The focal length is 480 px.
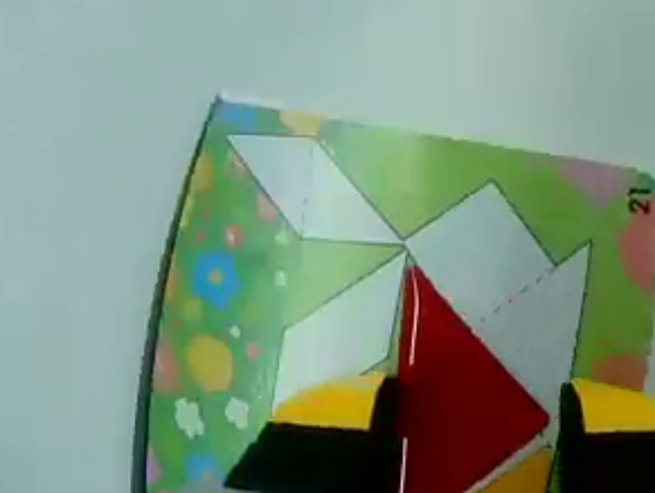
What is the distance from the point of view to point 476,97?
0.168 meters

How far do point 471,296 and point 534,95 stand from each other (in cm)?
8.5

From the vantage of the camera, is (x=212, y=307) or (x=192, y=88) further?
(x=192, y=88)

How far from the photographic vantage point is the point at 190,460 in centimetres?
15.1

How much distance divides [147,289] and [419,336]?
122 millimetres

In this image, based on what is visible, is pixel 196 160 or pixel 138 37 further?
pixel 138 37

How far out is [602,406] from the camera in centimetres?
8.7

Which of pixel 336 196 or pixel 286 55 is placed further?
pixel 286 55

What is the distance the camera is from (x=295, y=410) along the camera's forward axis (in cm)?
10.3

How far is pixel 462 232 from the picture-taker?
0.140 m

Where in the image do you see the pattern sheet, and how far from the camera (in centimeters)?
(230, 266), 15.5 centimeters

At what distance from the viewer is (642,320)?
0.134 metres

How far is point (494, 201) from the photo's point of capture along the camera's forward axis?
0.140m

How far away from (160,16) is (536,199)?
0.692ft

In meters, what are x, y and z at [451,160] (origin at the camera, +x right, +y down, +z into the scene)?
(0.039, -0.027, 0.145)

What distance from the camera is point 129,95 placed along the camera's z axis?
0.721ft

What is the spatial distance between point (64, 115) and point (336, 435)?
0.764ft

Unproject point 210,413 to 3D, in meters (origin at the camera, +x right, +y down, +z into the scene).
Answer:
(-0.041, 0.055, 0.149)

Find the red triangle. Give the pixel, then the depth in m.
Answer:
(462, 408), 0.125 m
